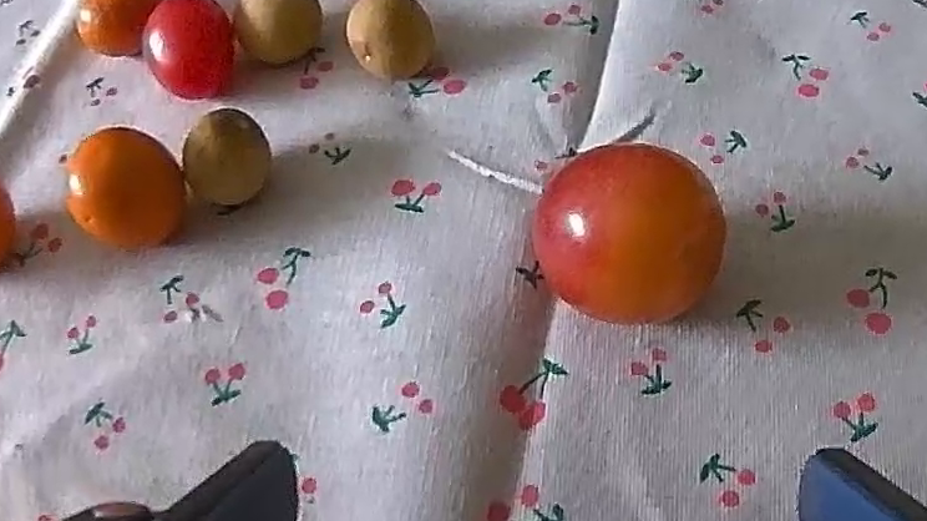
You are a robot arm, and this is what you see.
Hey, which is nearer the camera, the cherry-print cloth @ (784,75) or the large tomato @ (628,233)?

I'd say the large tomato.

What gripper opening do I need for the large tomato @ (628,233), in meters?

0.044 m wide.

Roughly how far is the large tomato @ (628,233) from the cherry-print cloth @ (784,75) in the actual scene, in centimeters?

10.0 cm

